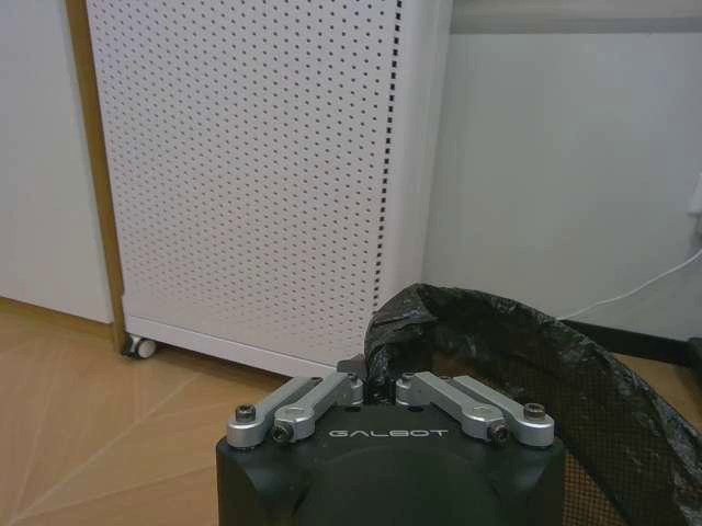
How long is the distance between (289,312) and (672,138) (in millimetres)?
845

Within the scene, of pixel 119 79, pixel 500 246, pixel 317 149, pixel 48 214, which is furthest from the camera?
pixel 500 246

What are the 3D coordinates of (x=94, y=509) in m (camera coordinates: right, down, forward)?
(-0.342, 0.320, 0.565)

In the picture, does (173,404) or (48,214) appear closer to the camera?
(173,404)

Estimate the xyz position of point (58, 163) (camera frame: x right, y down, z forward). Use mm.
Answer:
(-541, -192, 784)

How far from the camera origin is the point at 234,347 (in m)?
0.798

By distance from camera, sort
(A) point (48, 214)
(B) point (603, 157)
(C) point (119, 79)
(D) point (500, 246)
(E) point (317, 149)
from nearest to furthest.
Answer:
1. (E) point (317, 149)
2. (C) point (119, 79)
3. (A) point (48, 214)
4. (B) point (603, 157)
5. (D) point (500, 246)

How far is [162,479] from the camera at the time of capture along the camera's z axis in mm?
616

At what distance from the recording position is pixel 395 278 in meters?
0.678

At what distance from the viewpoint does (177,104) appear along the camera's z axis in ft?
2.236

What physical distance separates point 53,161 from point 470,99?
862 millimetres

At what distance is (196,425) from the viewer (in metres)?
0.724

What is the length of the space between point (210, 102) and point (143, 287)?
0.390 meters

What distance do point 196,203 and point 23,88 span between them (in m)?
0.380

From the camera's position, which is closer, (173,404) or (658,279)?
(173,404)

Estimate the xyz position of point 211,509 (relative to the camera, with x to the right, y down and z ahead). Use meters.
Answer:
(-0.190, 0.324, 0.573)

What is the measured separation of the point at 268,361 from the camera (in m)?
0.780

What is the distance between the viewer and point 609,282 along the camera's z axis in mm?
997

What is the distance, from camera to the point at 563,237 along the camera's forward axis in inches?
39.43

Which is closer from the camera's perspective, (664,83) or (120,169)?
(120,169)

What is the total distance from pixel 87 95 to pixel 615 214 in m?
1.078

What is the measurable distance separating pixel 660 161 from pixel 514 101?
32.5cm

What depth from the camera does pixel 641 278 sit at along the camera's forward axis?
97.0cm
